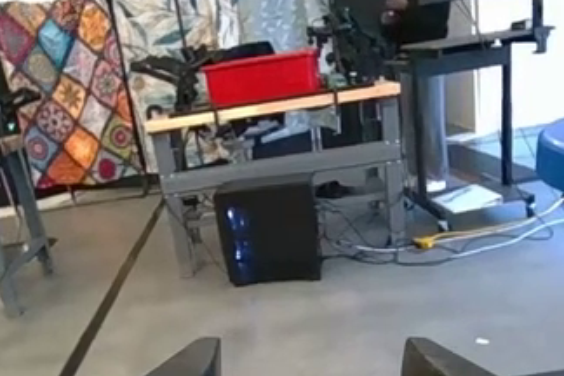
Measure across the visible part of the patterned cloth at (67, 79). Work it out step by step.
Physical size ≈ 151.8 cm
Opposite edges: (46, 3), (97, 184)
Size in pixels = √((97 - 46)² + (184 - 3)²) = 188 px
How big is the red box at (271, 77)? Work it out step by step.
Physical size ≈ 51.9 cm
Opposite edges: (208, 87), (317, 70)
Size in pixels = √((317 - 208)² + (87 - 70)²) = 110 px
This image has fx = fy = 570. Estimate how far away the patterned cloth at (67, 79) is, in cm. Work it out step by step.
Distance from the camera = focal length · physical size / size in pixels = 570 · 151.8 / 188 = 460.2 cm
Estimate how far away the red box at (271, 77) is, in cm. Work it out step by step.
Distance from the camera = focal length · physical size / size in pixels = 570 · 51.9 / 110 = 268.9 cm
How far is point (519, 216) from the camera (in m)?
3.022
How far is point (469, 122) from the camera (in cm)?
519.8
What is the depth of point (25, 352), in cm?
244.0
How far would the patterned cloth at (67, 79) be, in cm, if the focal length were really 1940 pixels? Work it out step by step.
Distance from the camera = focal length · physical size / size in pixels = 1940 · 151.8 / 188 = 1566.4 cm
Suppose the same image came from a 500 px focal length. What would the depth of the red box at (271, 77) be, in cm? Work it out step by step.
Distance from the camera = focal length · physical size / size in pixels = 500 · 51.9 / 110 = 235.9 cm
